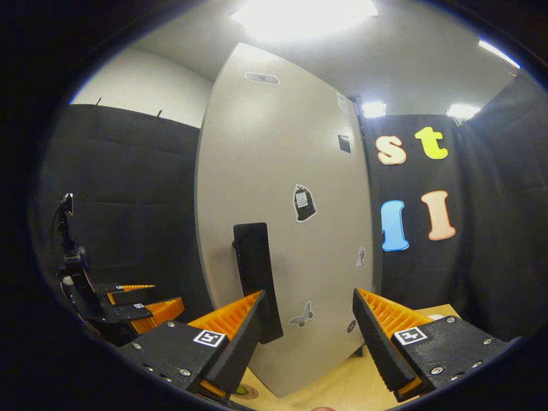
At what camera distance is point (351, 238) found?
30.2 centimetres

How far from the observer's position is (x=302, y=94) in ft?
0.874

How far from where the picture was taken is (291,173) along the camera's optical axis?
232 mm

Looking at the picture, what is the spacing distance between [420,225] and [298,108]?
35.26 inches

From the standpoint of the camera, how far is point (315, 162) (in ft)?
0.866

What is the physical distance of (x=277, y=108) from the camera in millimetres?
229

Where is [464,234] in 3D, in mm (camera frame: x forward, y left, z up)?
(557, -1004, -174)

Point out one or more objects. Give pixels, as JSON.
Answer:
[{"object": "handle", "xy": [255, 274]}]

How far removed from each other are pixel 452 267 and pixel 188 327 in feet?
3.676

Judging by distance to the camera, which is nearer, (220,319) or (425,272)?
(220,319)

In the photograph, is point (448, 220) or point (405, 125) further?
point (405, 125)

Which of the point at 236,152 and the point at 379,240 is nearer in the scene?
the point at 236,152

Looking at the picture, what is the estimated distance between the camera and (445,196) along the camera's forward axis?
2.216ft

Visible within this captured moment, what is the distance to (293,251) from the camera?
0.716 feet

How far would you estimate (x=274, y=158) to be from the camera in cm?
21.8

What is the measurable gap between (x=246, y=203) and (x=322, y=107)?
26.6 centimetres

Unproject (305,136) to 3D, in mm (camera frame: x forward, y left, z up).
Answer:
(257, -43, 119)

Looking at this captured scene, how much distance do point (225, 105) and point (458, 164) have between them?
1281mm
